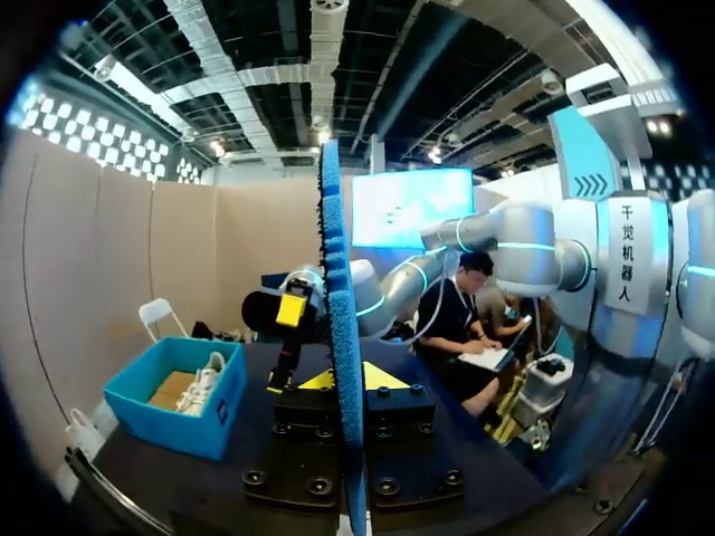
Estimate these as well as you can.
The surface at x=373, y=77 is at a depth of 3759 millimeters.
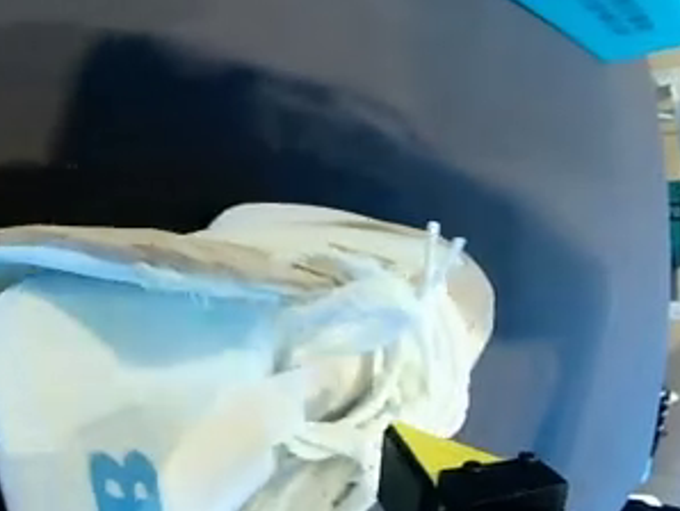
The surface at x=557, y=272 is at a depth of 377 millimeters.
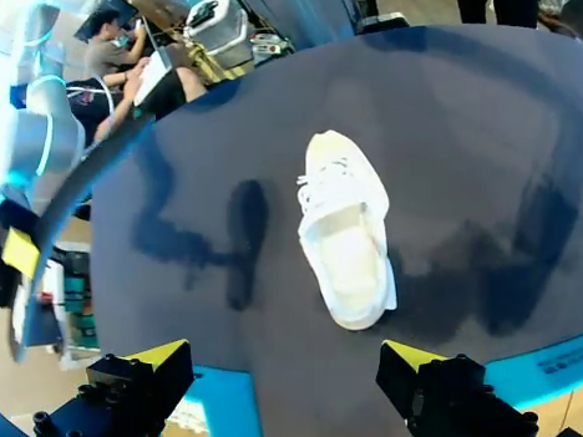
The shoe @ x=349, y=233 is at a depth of 302 millimeters.
